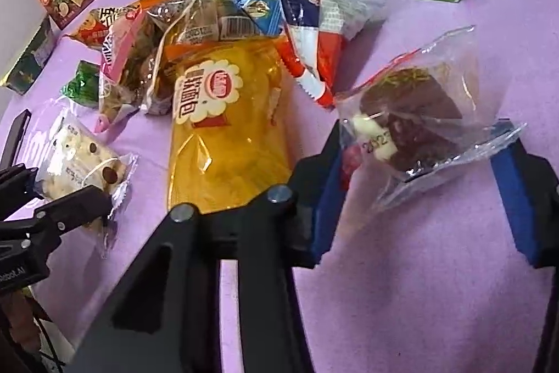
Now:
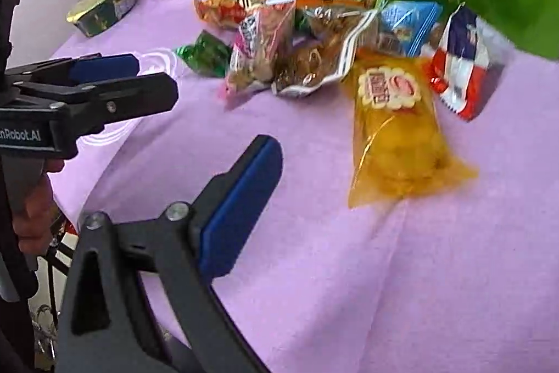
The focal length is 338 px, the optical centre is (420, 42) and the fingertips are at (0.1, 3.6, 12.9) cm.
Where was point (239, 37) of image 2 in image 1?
[103, 60]
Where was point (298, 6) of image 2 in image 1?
[144, 8]
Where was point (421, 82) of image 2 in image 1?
[255, 71]
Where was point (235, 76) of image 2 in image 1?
[104, 104]
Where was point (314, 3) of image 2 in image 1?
out of view
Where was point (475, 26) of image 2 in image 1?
out of view
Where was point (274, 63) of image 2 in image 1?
[126, 81]
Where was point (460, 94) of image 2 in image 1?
[314, 74]
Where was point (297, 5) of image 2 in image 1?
[143, 8]
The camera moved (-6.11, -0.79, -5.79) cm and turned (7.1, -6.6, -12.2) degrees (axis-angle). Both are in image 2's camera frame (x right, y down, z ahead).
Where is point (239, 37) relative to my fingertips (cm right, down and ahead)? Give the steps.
Same point in image 1: (103, 60)
Lens distortion: too large to triangulate
Depth ≈ 24.4 cm
Right of the camera ≈ -14.6 cm
Down from the camera ≈ -0.4 cm
From the fingertips = (right, down, depth) − fingertips = (-14.6, -0.4, 24.4) − (0.1, 3.6, 12.9) = (-14.7, -4.0, 11.5) cm
Between the fingers? no
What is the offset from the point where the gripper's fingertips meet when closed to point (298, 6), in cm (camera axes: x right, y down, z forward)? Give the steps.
Same point in image 1: (144, 8)
Lens distortion: too large to triangulate
Depth ≈ 24.9 cm
Right of the camera ≈ -9.4 cm
Down from the camera ≈ -2.8 cm
From the fingertips = (right, down, depth) − fingertips = (-9.4, -2.8, 24.9) − (0.1, 3.6, 12.9) = (-9.5, -6.4, 12.0) cm
Between the fingers? no
